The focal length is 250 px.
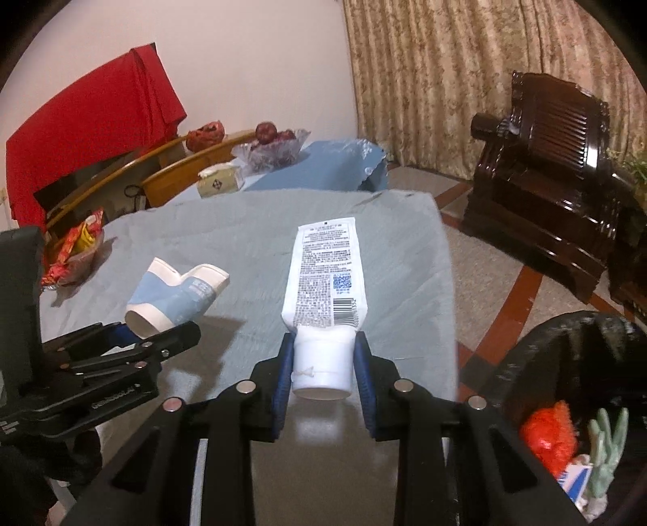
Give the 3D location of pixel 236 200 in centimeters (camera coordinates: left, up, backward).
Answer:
(19.9, 17.3, -52.7)

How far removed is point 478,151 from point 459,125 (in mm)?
255

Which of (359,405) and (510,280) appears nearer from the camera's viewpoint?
(359,405)

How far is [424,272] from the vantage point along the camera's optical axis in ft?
0.801

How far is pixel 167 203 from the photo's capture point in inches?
27.58

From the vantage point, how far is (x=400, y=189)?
164.4 centimetres

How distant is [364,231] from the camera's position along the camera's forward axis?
13.52 inches

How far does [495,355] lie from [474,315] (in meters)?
0.181

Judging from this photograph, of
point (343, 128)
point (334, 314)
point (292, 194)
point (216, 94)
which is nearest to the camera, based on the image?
point (334, 314)

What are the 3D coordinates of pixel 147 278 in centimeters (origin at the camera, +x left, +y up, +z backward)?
(14.7, -0.2, -17.0)

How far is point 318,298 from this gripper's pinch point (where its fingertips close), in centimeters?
2.6

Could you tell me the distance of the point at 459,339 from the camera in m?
0.728

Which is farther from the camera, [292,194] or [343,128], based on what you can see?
[343,128]

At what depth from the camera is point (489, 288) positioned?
0.851 m

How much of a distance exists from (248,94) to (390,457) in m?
2.066

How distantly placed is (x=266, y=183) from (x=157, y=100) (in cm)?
102.1

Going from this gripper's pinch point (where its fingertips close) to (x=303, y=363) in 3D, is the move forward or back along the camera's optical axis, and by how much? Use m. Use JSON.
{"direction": "back", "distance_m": 0.022}

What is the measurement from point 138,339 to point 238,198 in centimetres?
44.2

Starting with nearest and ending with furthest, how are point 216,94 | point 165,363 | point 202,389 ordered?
point 202,389 < point 165,363 < point 216,94

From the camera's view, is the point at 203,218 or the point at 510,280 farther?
the point at 510,280

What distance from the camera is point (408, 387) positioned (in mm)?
77

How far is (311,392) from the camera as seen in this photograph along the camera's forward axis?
0.103 m

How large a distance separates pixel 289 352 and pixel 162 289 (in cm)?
12.7

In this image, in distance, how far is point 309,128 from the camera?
191.4cm

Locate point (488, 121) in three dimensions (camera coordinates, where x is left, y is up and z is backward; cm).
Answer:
(-72.5, 67.7, -75.3)

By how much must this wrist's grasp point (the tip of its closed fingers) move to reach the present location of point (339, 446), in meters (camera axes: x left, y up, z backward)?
(-0.010, -0.084, -0.017)

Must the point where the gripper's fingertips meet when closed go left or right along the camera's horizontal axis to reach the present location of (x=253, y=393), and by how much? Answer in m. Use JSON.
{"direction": "left", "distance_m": 0.025}
